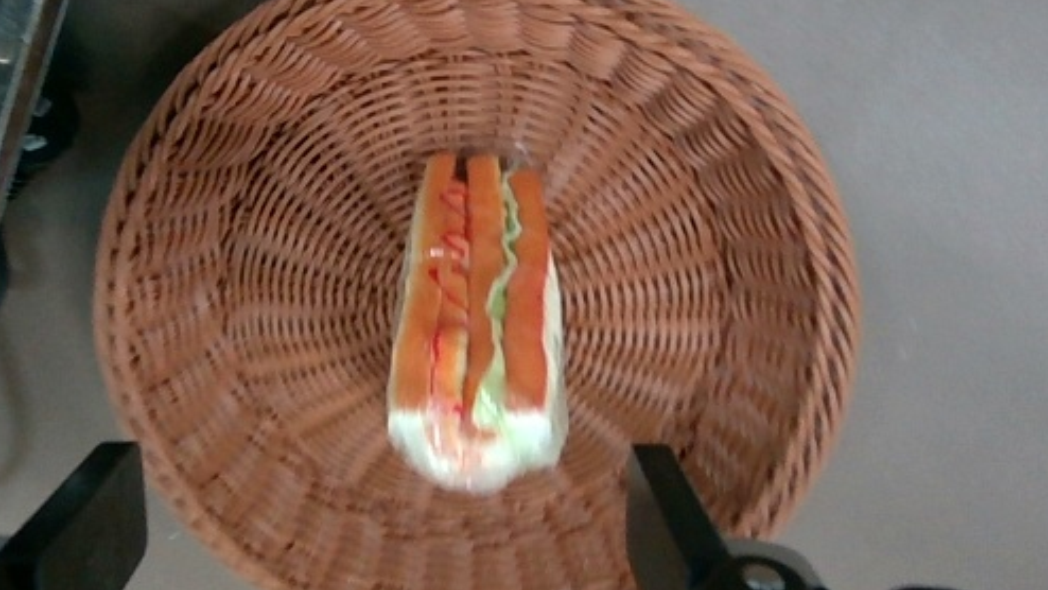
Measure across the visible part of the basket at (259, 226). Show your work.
Actual span ≈ 28.9 cm
Edge pixels: (175, 507), (775, 88)
Span in the image = √((775 - 175)² + (507 - 88)²) = 732 px
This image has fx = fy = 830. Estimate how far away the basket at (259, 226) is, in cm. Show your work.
Depth = focal length × actual span / span in the image = 830 × 28.9 / 732 = 32.8 cm
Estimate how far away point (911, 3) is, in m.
0.327
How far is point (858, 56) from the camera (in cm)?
33.3
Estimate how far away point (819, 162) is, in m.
0.287
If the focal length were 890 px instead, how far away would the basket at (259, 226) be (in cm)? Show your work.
Depth = focal length × actual span / span in the image = 890 × 28.9 / 732 = 35.1 cm
